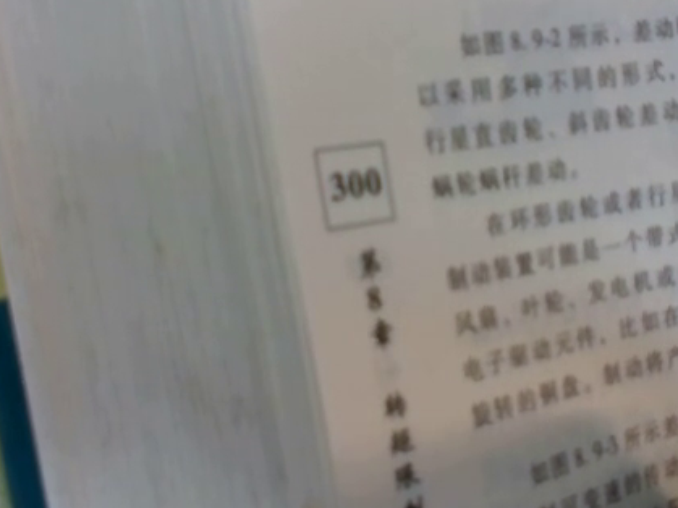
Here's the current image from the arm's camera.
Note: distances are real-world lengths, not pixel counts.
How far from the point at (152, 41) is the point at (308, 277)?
3.5cm

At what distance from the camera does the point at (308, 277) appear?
12.6cm

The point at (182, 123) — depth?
12.4cm

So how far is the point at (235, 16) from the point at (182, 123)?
1.5cm

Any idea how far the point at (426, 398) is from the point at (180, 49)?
5.6cm

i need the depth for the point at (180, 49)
12.3cm

